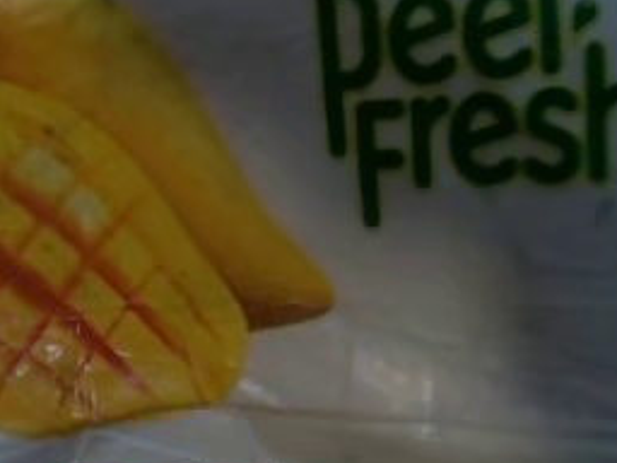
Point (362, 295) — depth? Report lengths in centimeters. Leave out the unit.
6.7
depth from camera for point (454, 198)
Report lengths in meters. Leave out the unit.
0.066
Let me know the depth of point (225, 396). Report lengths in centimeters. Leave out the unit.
6.6
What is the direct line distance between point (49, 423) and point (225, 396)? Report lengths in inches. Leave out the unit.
0.5
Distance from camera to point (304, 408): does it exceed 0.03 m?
yes
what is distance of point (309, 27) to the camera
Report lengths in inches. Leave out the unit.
2.5
